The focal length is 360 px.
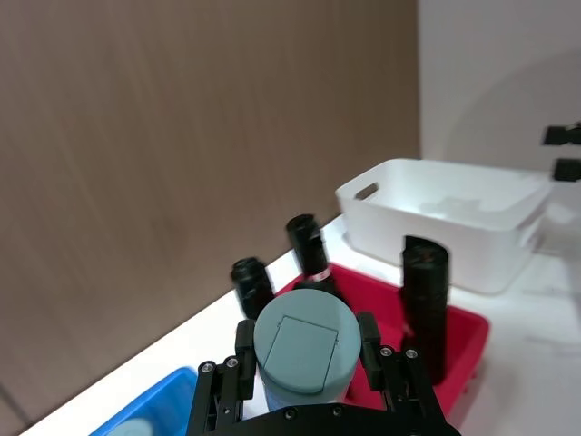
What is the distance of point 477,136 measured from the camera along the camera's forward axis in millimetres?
873

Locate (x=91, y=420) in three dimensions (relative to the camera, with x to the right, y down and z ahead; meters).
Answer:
(-0.247, 0.254, 0.435)

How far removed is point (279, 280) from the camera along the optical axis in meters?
0.63

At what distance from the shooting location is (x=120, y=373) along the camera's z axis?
493 mm

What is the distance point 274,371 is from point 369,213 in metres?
0.46

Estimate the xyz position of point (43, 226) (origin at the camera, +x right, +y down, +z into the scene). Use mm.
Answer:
(-287, 16, 409)

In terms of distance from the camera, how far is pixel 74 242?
1.429 feet

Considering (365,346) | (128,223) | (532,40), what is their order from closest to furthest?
(365,346) → (128,223) → (532,40)

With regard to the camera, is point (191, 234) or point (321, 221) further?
point (321, 221)

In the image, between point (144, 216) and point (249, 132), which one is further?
point (249, 132)

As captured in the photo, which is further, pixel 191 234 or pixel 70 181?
pixel 191 234

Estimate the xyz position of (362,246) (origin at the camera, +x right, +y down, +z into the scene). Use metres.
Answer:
(0.127, 0.060, 0.643)

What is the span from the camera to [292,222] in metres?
0.45

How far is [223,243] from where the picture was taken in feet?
1.96

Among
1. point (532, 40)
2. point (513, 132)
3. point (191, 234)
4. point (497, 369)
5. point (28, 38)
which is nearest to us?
point (28, 38)

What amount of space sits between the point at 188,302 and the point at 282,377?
449mm

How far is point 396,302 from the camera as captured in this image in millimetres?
454

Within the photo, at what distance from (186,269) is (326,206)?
0.33 meters

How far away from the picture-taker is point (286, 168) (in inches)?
26.04

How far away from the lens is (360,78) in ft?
2.49

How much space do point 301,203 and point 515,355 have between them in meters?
0.42

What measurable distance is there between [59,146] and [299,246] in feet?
0.99

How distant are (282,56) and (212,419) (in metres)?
0.58
